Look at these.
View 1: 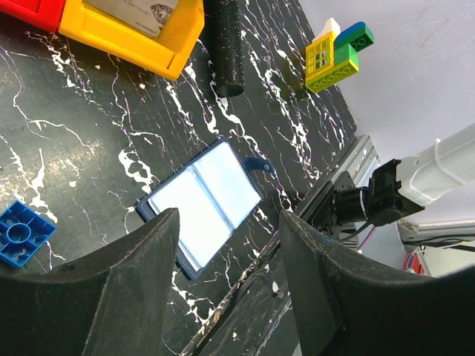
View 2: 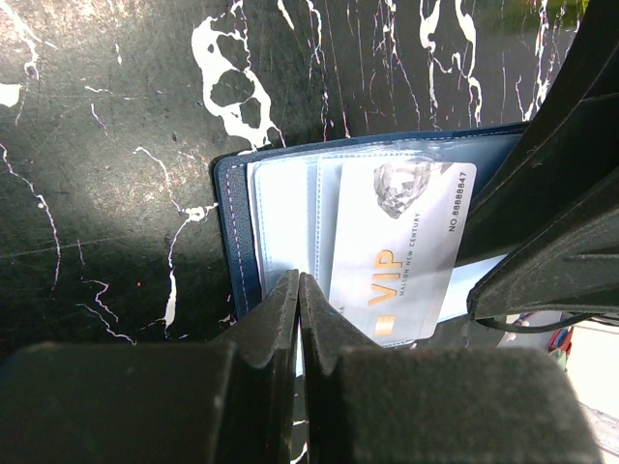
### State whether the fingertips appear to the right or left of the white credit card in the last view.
left

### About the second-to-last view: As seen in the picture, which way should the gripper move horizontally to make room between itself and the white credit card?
right

